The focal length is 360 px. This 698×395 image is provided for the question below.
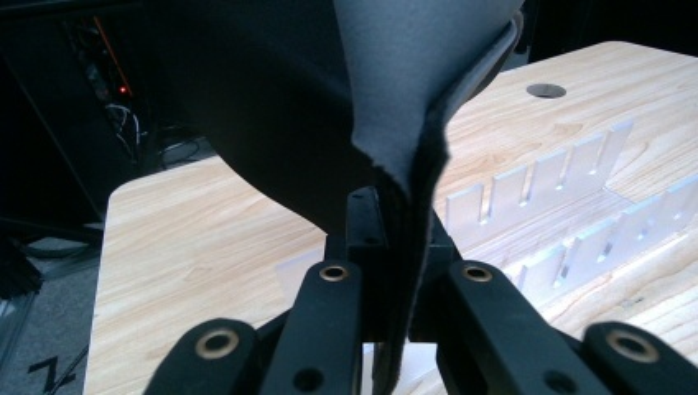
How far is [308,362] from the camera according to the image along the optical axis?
53mm

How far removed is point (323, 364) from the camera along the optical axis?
0.052 meters

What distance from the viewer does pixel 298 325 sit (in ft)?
0.198

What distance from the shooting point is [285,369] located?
0.169 ft

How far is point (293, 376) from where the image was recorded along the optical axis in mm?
50

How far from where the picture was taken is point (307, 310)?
6.4cm

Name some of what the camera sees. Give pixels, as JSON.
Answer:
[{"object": "clear slotted rack", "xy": [568, 204]}]

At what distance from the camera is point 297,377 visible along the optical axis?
0.166 feet

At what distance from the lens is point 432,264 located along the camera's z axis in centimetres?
8.0
